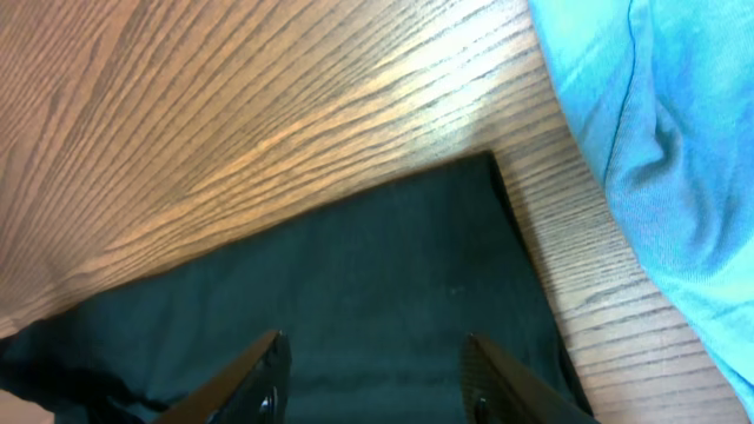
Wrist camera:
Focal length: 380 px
<question>From the tips of the fingers, how far is it to the dark fabric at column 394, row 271?</question>
<answer>15.1 centimetres.</answer>
<question>Is the light blue T-shirt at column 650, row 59 leftwards compared to the claw? Yes or no?</question>
<answer>No.</answer>
<question>Depth of the light blue T-shirt from the viewer?</question>
<answer>14.4 centimetres.</answer>
